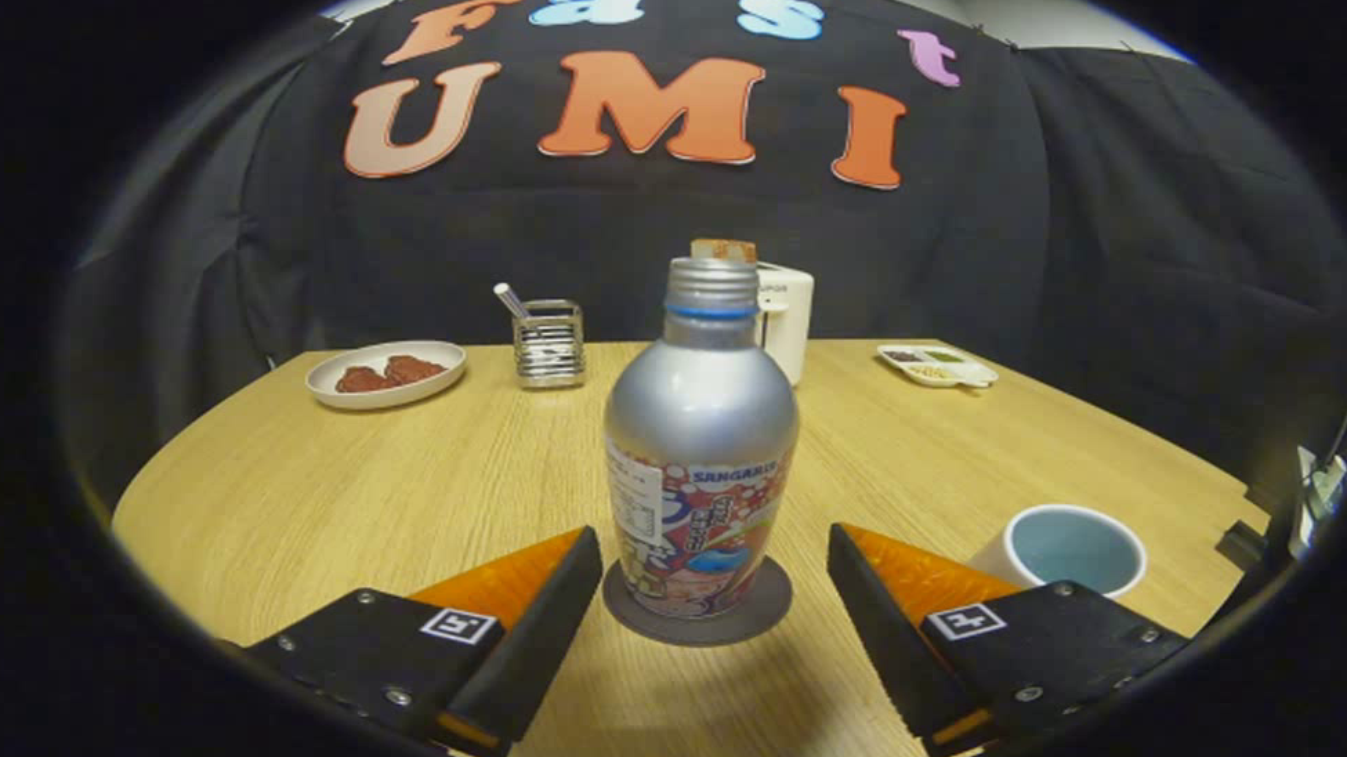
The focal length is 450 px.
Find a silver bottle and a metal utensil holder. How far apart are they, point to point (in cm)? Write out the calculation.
Silver bottle: at (701, 451), depth ≈ 15.2 cm
Metal utensil holder: at (549, 344), depth ≈ 52.5 cm
Gap across the image ≈ 19.8 cm
Depth gap = 52.5 − 15.2 = 37.3 cm
Straight-line distance = √(gap across the image² + depth gap²) = √(19.8² + 37.3²) = 42.2 cm
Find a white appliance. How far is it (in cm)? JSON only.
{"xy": [785, 317], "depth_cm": 50.0}
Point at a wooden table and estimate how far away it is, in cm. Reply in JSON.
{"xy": [358, 485], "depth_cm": 29.5}
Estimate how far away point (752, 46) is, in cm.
65.2
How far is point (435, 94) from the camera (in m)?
0.594
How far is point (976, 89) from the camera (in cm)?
70.6
